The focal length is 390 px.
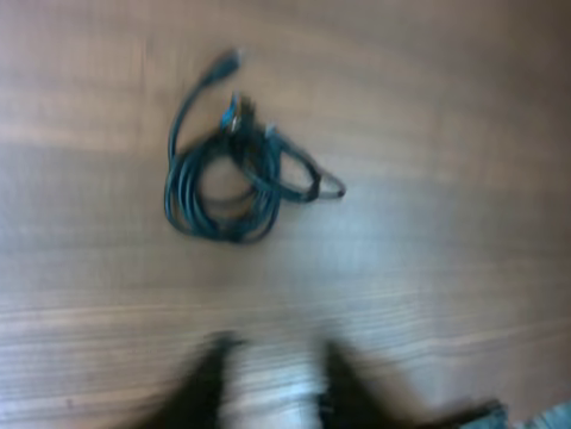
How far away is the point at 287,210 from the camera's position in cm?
40.9

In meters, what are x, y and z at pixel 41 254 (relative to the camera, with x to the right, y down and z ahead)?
(-0.196, 0.032, 0.304)

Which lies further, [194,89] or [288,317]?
[288,317]

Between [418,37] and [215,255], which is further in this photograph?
[418,37]

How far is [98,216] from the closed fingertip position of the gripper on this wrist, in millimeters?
278

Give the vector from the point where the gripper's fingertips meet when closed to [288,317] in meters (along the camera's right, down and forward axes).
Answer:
(0.005, 0.078, 0.325)

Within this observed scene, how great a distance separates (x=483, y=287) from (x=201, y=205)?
0.45 m

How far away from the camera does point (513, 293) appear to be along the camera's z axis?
0.62 m

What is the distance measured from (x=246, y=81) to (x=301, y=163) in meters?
0.10

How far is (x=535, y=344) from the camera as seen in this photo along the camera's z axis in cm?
66.6

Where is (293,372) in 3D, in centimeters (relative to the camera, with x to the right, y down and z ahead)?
(0.9, 17.6, 42.9)

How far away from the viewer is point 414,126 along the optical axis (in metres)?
0.49

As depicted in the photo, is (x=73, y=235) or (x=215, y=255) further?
(x=215, y=255)

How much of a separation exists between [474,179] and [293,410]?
393mm

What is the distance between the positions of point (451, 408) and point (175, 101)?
22.21 inches

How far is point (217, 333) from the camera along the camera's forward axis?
0.38 m

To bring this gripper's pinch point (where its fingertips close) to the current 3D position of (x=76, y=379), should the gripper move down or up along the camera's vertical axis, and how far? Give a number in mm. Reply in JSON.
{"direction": "down", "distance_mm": 106}

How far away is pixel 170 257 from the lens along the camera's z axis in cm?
35.5

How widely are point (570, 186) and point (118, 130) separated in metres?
0.73

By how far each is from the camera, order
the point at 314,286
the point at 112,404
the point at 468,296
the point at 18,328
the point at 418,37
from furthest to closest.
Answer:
the point at 468,296, the point at 418,37, the point at 314,286, the point at 112,404, the point at 18,328

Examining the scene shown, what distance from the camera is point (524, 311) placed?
0.64 metres

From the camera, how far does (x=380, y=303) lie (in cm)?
48.3

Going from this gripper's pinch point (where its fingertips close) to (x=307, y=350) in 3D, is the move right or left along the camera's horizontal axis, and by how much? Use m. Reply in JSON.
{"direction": "right", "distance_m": 0.027}

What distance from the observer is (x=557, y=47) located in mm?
628

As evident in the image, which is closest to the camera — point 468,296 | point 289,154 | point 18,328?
point 18,328

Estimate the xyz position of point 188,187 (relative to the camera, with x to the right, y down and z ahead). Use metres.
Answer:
(-0.085, -0.023, 0.336)

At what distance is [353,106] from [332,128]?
39mm
